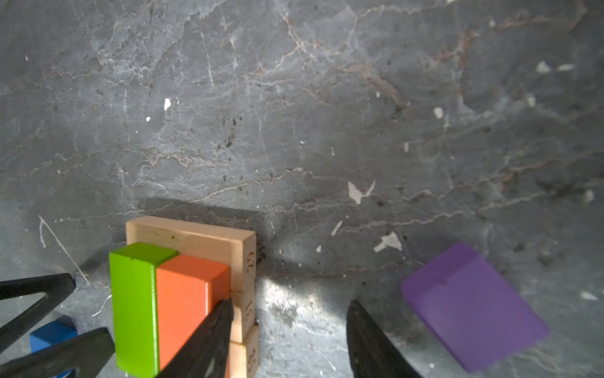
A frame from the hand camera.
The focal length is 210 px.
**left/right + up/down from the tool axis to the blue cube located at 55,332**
left 18.2 centimeters, then down 8.1 centimeters

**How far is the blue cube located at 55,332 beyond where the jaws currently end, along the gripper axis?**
4.1 centimeters

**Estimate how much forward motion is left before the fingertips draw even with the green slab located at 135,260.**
1.2 centimeters

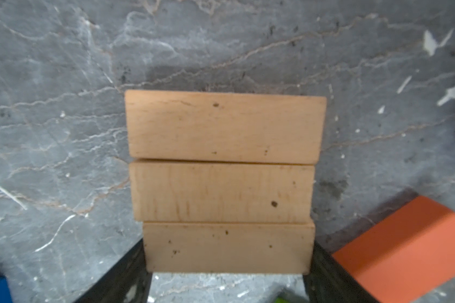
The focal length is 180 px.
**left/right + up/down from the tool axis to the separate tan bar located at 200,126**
left 1.0 centimeters, then up 6.1 centimeters

